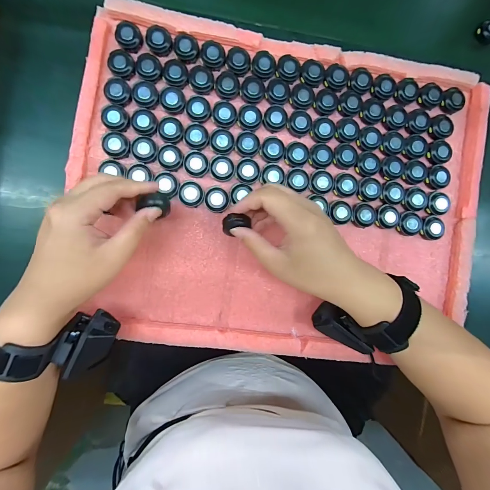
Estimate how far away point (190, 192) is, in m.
0.304
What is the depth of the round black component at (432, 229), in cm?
33.4
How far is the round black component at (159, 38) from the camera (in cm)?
30.8
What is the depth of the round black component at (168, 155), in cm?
30.9
